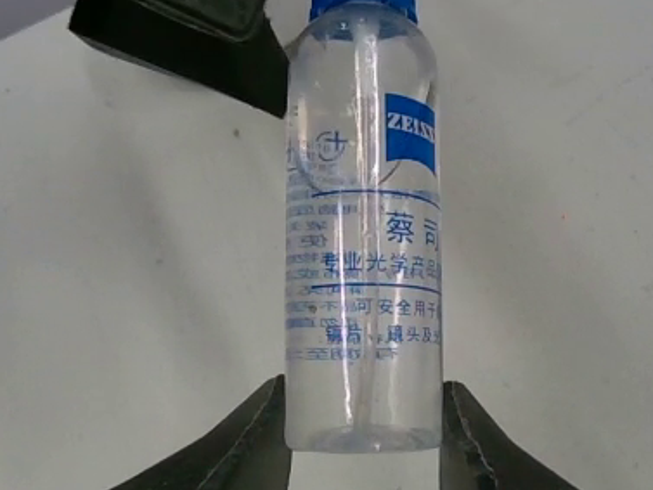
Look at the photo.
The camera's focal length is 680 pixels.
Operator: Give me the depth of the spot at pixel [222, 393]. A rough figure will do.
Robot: Approx. 13 in
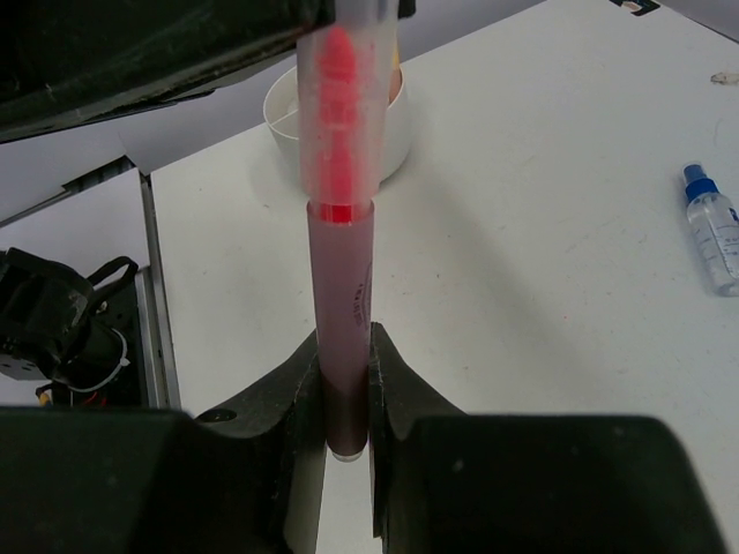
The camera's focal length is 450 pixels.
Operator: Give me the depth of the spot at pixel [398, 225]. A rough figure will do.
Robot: Approx. 19 in
